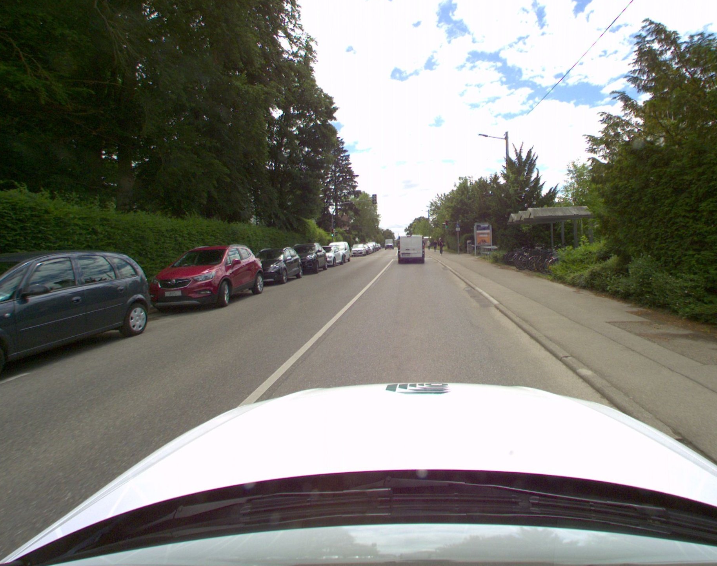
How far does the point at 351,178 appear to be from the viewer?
7814 cm

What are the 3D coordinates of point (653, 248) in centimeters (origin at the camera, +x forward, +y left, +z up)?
(675, -584, 64)

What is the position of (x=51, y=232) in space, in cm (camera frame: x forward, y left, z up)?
(1033, 731, 129)

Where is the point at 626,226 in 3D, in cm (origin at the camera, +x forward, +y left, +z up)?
(764, -599, 121)

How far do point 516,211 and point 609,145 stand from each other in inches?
515

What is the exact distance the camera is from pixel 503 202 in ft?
67.6

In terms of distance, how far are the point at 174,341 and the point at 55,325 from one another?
4.93ft

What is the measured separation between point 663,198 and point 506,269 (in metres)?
11.2

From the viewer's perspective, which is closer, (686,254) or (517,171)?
(686,254)

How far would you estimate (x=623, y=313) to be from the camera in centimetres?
669

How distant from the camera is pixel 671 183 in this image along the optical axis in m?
5.93

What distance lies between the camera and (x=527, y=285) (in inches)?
437

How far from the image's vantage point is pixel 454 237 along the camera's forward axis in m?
45.1

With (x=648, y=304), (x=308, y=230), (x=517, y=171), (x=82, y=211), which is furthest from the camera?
(x=308, y=230)

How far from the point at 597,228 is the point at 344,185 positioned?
71061mm

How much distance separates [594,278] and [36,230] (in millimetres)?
13873

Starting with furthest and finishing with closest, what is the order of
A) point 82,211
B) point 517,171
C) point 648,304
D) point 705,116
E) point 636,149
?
point 517,171 → point 82,211 → point 648,304 → point 636,149 → point 705,116

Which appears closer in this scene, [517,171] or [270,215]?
[517,171]

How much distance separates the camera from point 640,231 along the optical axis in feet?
23.0

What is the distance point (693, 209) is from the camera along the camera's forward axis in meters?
5.68

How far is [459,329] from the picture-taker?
6.36m

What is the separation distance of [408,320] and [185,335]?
3.94 metres

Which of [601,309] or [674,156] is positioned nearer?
[674,156]
